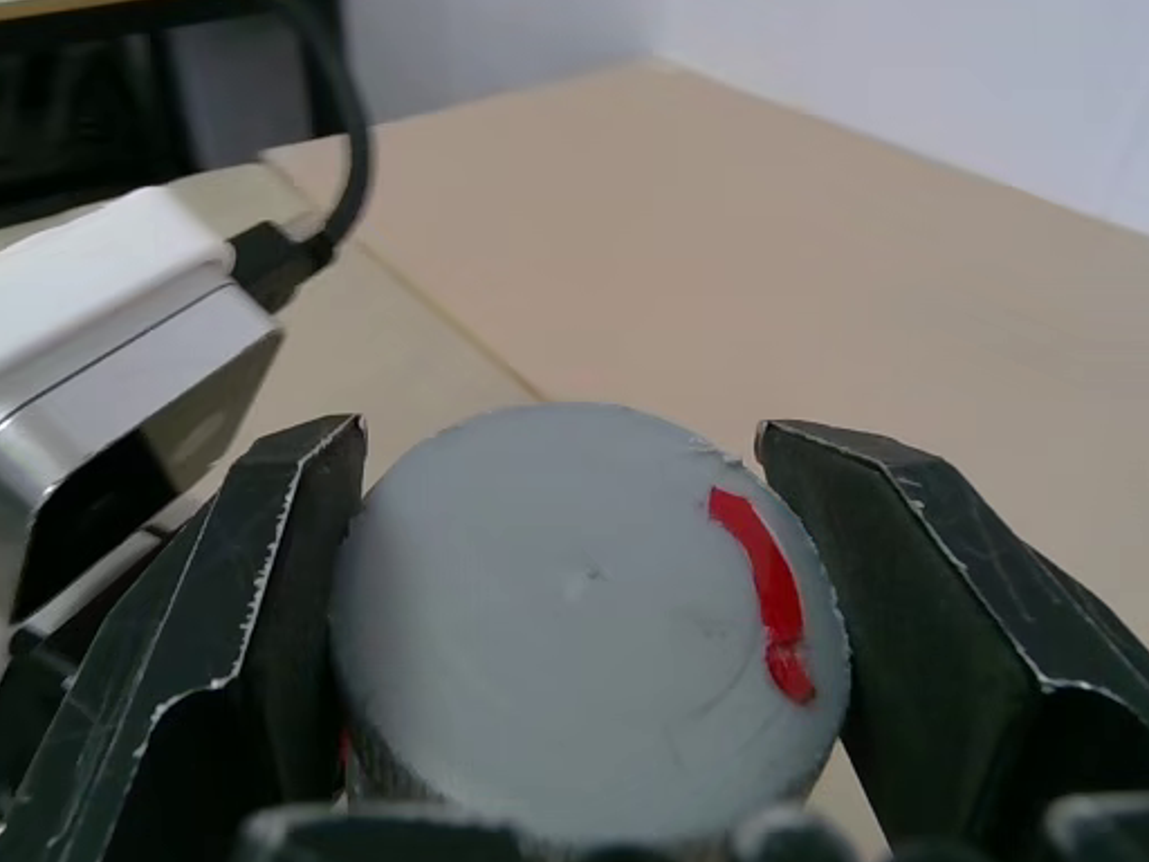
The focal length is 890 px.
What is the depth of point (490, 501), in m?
0.082
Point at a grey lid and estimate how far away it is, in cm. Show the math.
Location: (577, 613)
Edge pixels: (339, 554), (843, 724)
Size in pixels = √((843 - 339)² + (724 - 554)²) = 532 px
Actual size ≈ 4.5 cm
Distance from the camera = focal length · actual size / size in pixels = 890 · 4.5 / 532 = 7.5 cm
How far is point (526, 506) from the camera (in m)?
0.082
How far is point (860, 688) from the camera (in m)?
0.076
